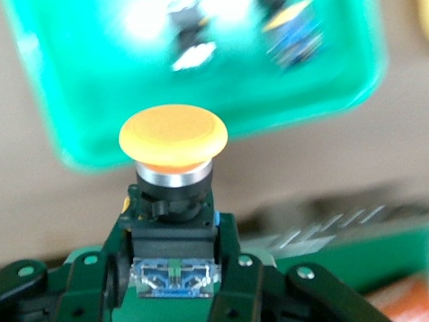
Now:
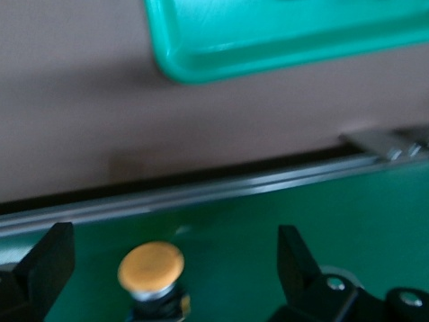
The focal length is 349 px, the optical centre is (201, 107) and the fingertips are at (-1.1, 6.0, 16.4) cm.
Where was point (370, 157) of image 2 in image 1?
[269, 237]
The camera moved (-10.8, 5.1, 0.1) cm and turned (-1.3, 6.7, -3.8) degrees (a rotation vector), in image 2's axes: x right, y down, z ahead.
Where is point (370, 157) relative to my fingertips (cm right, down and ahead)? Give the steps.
Same point in image 1: (269, 237)
Lens distortion: small
Corrected for the turn = (269, 237) rotated by (1.3, -6.7, 3.8) degrees = (219, 229)
Shift in x = 219 - 370 = -151 px
Pixels from centre = 219 - 201 = 18 px
Depth = (focal length * move right - pixels from centre * move ahead) / shift = (349 * (-10.8) - 18 * 0.1) / (-151) = (-3769.2 - 1.8) / (-151) = -3771 / (-151) = 25.0 cm
Right of the camera = (x - centre x) * depth / focal length = (370 - 201) * 25.0 / 349 = 12.1 cm
Down from the camera = (y - centre y) * depth / focal length = (157 - 107) * 25.0 / 349 = 3.6 cm
Offset = (right, down, depth) - fingertips = (12.1, 3.6, 25.0) - (-1.1, 6.0, 16.4) = (13.2, -2.4, 8.6) cm
Between the fingers? no
